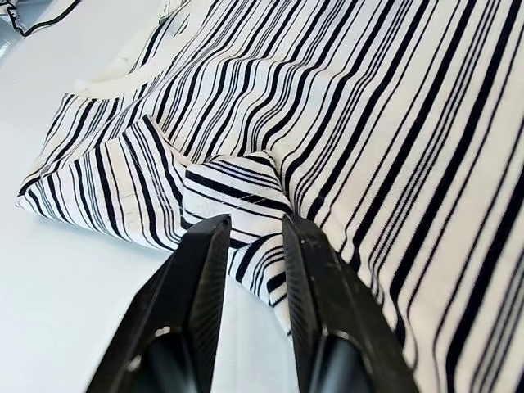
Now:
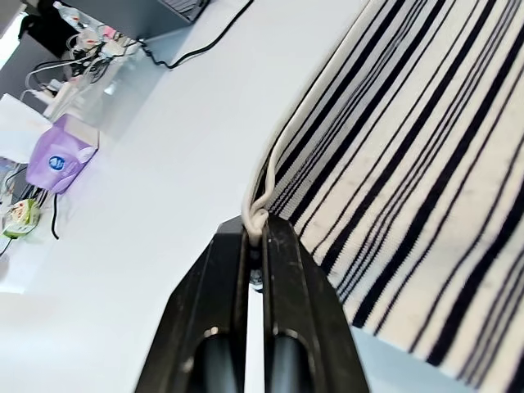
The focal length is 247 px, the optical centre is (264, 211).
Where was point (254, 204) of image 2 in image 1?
moved
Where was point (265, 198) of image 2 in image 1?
moved
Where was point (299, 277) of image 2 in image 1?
on the gripper
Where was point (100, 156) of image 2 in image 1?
out of view
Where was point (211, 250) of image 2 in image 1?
on the gripper
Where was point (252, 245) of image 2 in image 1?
on the gripper
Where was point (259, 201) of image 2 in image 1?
moved
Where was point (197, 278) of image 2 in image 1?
on the gripper
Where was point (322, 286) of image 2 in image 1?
on the gripper
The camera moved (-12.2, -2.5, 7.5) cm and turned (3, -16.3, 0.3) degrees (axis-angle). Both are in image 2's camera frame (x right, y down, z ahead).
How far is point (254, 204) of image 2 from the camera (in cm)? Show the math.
Match in image 1: it moved, so can't triangulate
Depth by eye ≈ 9.1 cm
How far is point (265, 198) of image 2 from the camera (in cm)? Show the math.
Match in image 1: it moved, so can't triangulate
Depth by eye ≈ 9.2 cm
